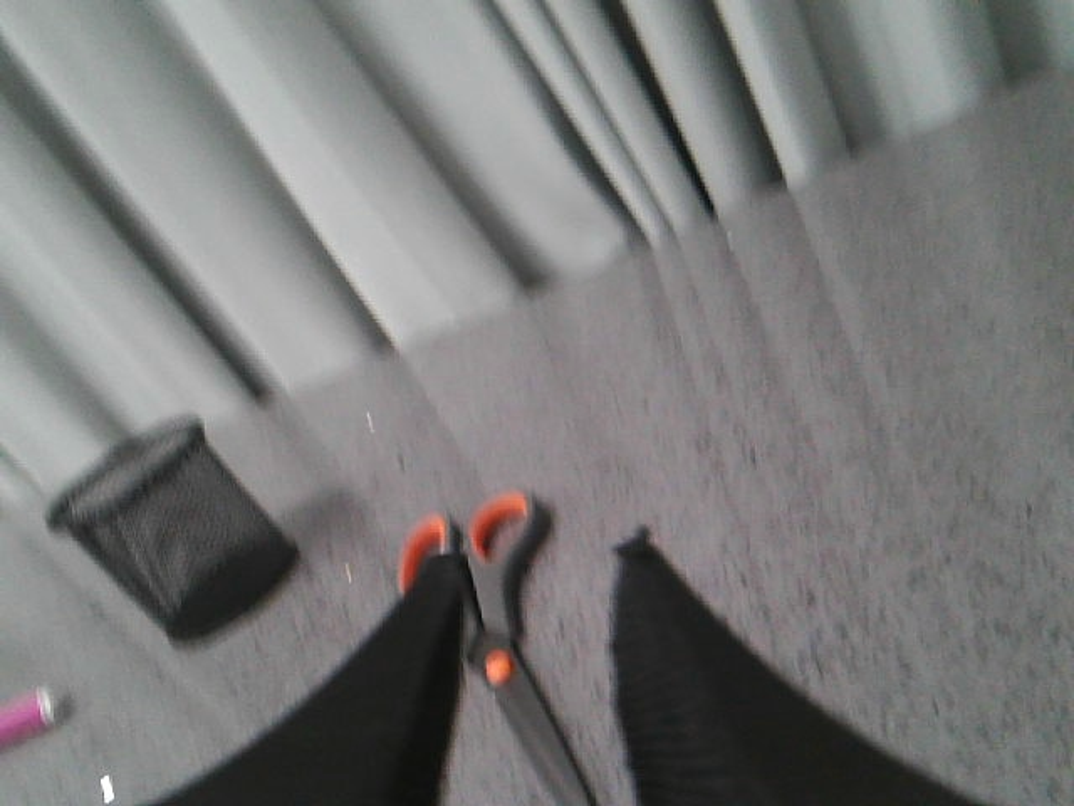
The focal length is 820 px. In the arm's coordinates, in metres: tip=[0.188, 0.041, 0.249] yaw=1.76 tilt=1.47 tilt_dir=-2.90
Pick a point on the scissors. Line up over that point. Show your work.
Scissors: pixel (492, 630)
Going straight down, the gripper lands: below the picture
Error right in the picture ≈ -0.091 m
Error up in the picture ≈ 0.161 m
Picture right, in the arm's axes = (cos(yaw), sin(yaw)) = (cos(1.76), sin(1.76)) = (-0.188, 0.982)
Picture up, in the arm's axes = (-sin(yaw), cos(yaw)) = (-0.982, -0.188)
Move = error right × picture right + error up × picture up = -0.091 × (-0.188, 0.982) + 0.161 × (-0.982, -0.188) = (-0.141, -0.120) m
Goal = tip + move = (0.188, 0.041) + (-0.141, -0.120) = (0.047, -0.079) m
Distance to move = √((-0.141)² + (-0.120)²) = 0.185 m
Lined up before the move (within 0.02 m)? 0.185 ≥ 0.02, so no
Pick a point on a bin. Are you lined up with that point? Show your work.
Bin: pixel (168, 524)
Going straight down, the gripper lands: below the picture
Error right in the picture ≈ -0.249 m
Error up in the picture ≈ 0.262 m
Picture right, in the arm's axes = (cos(yaw), sin(yaw)) = (cos(1.76), sin(1.76)) = (-0.188, 0.982)
Picture up, in the arm's axes = (-sin(yaw), cos(yaw)) = (-0.982, -0.188)
Move = error right × picture right + error up × picture up = -0.249 × (-0.188, 0.982) + 0.262 × (-0.982, -0.188) = (-0.210, -0.294) m
Goal = tip + move = (0.188, 0.041) + (-0.210, -0.294) = (-0.022, -0.253) m
Distance to move = √((-0.210)² + (-0.294)²) = 0.361 m
Lined up (within 0.02 m)? 0.361 ≥ 0.02, so no
